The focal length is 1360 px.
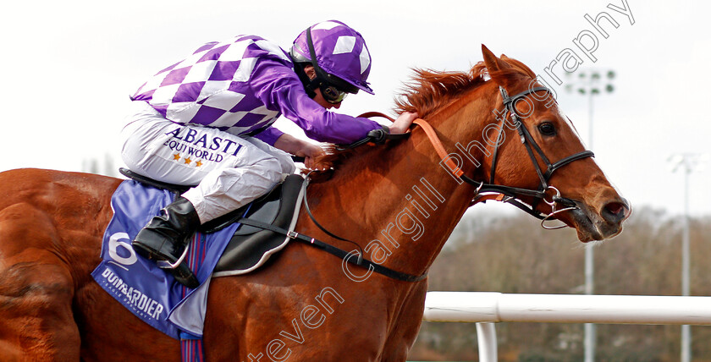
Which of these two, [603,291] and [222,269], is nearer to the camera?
[222,269]

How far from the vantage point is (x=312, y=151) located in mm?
7121

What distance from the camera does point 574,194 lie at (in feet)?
18.6

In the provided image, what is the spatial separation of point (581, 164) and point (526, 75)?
63cm

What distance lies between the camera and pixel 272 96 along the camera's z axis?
5.93 meters

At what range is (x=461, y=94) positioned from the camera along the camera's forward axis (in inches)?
251

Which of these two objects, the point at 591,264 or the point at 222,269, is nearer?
the point at 222,269

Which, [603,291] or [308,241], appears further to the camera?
[603,291]

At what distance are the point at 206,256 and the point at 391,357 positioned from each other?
966 millimetres

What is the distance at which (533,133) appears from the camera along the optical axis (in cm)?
582

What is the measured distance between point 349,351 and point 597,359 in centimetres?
5676

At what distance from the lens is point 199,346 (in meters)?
5.62

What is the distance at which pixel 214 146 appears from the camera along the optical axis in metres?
6.11

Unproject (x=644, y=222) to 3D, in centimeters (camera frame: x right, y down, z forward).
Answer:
(1402, 199, 6600)

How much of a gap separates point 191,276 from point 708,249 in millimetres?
64632

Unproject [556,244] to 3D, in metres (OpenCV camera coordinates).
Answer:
(9.32, 2.96, 63.09)

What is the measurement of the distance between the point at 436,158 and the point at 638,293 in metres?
57.9

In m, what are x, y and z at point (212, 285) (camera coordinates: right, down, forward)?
(-0.60, 0.44, 5.71)

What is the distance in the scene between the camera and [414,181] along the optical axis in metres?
6.01

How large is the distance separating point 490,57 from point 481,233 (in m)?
57.8

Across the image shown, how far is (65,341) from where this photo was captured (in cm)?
540
